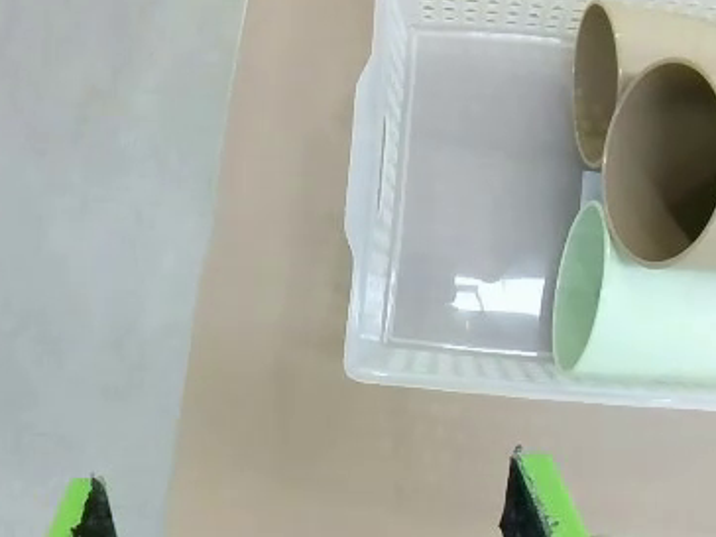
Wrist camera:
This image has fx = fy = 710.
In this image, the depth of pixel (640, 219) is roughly 12 in.
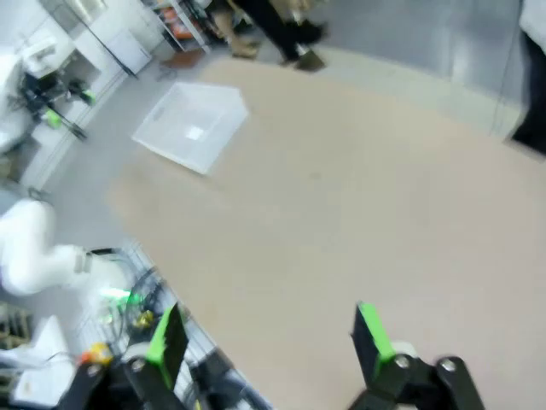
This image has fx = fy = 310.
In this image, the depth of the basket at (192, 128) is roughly 32 in.
